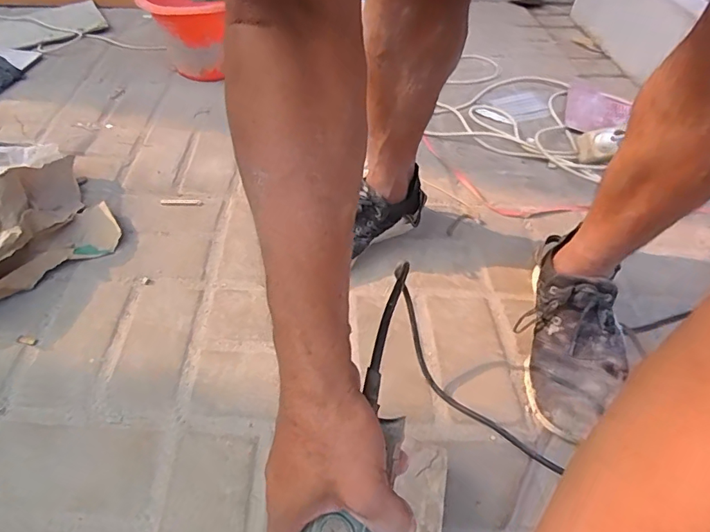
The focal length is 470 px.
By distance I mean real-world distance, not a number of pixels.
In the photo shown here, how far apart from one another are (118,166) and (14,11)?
970 mm

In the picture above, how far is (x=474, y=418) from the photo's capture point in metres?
0.602

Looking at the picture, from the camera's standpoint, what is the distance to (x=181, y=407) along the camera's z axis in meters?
0.569

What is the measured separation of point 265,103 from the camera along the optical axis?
0.288 meters

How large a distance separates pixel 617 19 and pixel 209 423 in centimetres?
148.7

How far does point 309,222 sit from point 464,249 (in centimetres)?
54.2

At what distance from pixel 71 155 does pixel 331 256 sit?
0.752 meters

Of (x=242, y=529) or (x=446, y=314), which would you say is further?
(x=446, y=314)

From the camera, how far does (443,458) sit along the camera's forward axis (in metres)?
0.523

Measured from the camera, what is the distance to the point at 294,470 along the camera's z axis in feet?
0.981

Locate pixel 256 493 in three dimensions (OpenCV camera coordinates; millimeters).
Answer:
(-108, 244, 518)

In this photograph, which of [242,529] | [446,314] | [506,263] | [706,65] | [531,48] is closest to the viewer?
[706,65]

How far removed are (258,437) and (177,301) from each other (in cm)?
23.7

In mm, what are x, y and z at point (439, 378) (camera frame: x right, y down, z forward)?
(106, 144, 638)

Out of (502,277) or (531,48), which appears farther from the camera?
(531,48)

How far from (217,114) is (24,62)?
1.894 ft

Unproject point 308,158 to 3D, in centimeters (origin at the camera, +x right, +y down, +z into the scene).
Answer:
(-3.0, -6.8, 29.1)

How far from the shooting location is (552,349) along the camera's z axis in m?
0.632

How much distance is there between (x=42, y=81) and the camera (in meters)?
1.060

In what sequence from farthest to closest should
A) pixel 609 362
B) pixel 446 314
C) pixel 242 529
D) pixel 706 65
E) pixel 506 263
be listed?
pixel 506 263
pixel 446 314
pixel 609 362
pixel 242 529
pixel 706 65

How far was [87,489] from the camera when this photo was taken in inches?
19.31

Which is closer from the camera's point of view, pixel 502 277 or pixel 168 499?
pixel 168 499

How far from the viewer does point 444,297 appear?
0.727 metres
